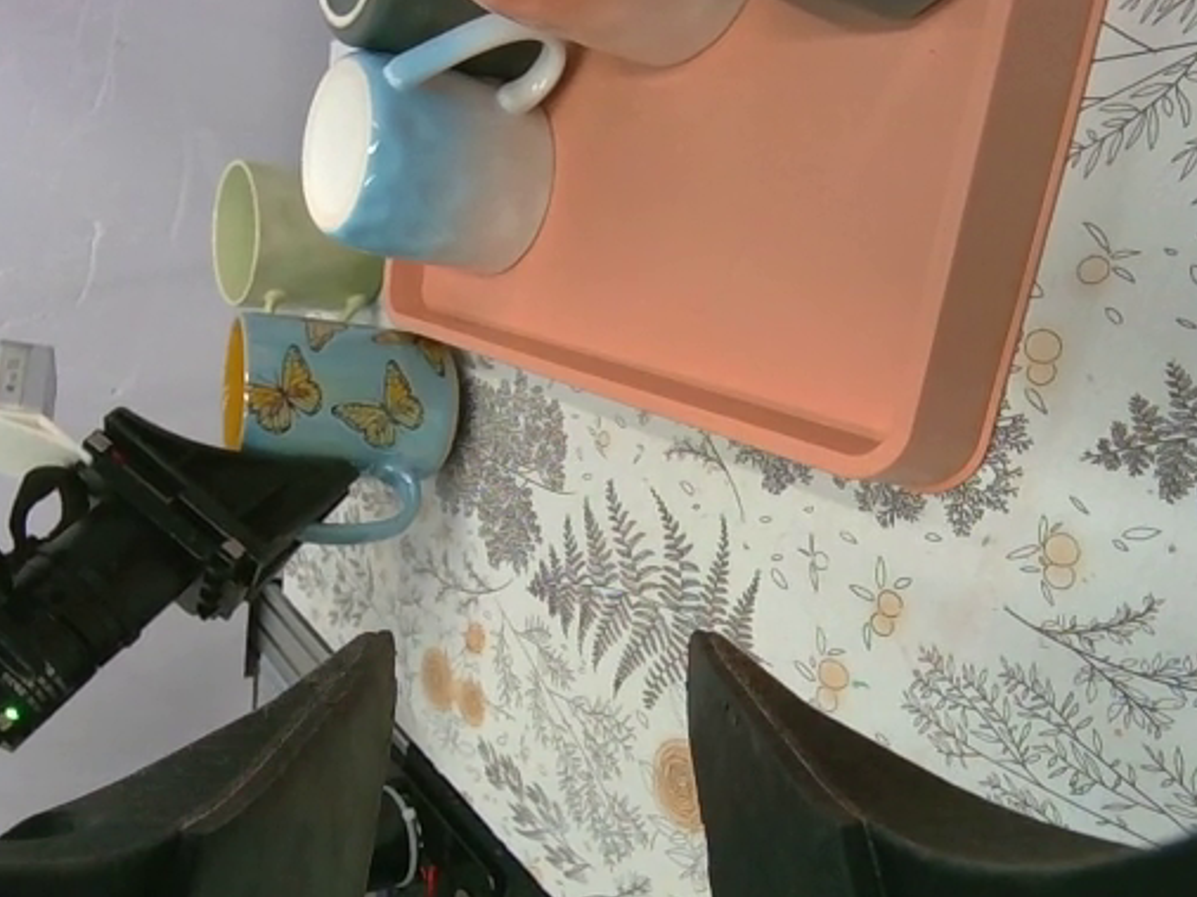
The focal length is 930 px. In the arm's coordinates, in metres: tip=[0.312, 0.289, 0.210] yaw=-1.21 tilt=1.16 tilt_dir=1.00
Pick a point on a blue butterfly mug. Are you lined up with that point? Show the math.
Blue butterfly mug: pixel (339, 401)
Where the gripper would land if it went straight down: (1101, 581)
Offset right in the picture ~ -0.326 m
Offset up in the picture ~ 0.071 m
Picture right, in the arm's axes = (cos(yaw), sin(yaw)) = (cos(-1.21), sin(-1.21)) = (0.353, -0.936)
Picture up, in the arm's axes = (-sin(yaw), cos(yaw)) = (0.936, 0.353)
Move = offset right * picture right + offset up * picture up = -0.326 * (0.353, -0.936) + 0.071 * (0.936, 0.353) = (-0.049, 0.330) m
New position = tip + move = (0.312, 0.289) + (-0.049, 0.330) = (0.263, 0.619) m
Distance to move = sqrt((-0.049)**2 + 0.330**2) = 0.334 m
Lined up (within 0.02 m)? 0.334 >= 0.02, so no
